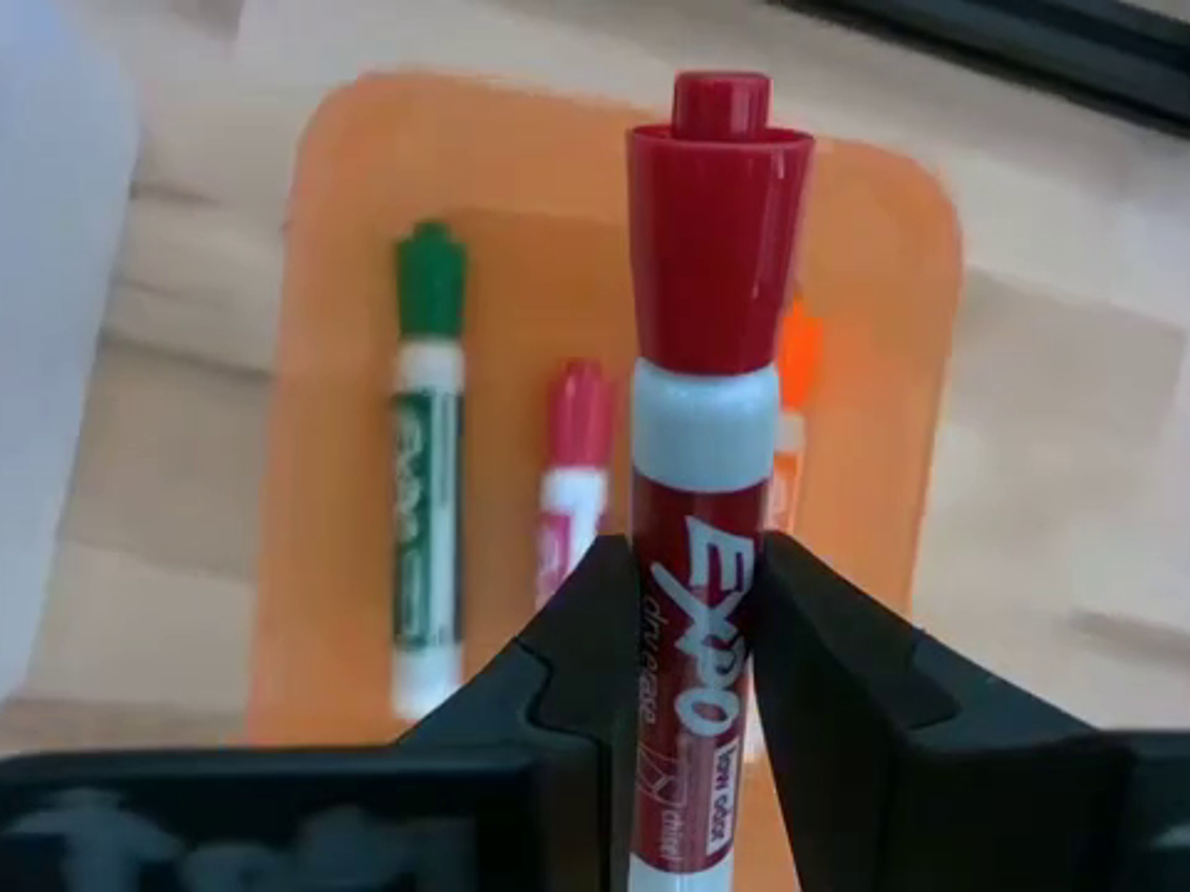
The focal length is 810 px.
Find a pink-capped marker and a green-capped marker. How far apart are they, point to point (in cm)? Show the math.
Pink-capped marker: pixel (581, 387), depth ≈ 20.5 cm
Green-capped marker: pixel (427, 405), depth ≈ 19.6 cm
Difference across the image ≈ 3.7 cm
Depth difference = 20.5 - 19.6 = 0.9 cm
Straight-line distance = √(difference across the image² + depth difference²) = √(3.7² + 0.9²) = 3.8 cm
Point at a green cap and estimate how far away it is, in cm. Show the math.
Pixel: (427, 251)
Edges: (431, 221), (431, 335)
Apparent size = 335 - 221 = 114 px
Real size ≈ 2.7 cm
Distance = focal length × real size / apparent size = 810 × 2.7 / 114 = 19.2 cm
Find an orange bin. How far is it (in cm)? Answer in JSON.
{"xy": [400, 164], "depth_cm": 20.7}
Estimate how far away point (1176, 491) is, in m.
0.236
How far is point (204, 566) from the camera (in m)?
0.211
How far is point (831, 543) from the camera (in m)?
0.224
